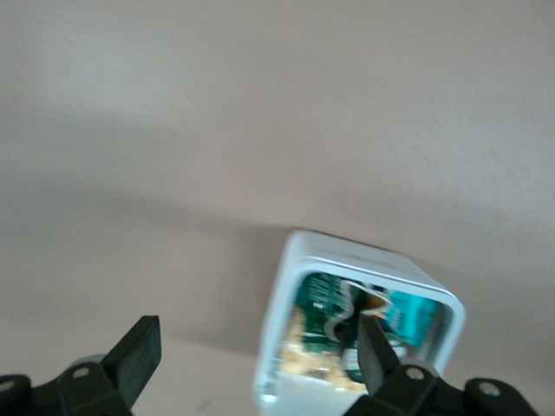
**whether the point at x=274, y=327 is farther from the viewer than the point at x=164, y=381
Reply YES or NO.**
NO.

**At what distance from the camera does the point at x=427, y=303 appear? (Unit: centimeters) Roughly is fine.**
Roughly 28 centimeters.

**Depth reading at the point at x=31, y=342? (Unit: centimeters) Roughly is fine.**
Roughly 41 centimeters.

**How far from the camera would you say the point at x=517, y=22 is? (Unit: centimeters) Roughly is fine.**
Roughly 34 centimeters.

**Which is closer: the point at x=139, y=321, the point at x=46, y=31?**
The point at x=139, y=321.

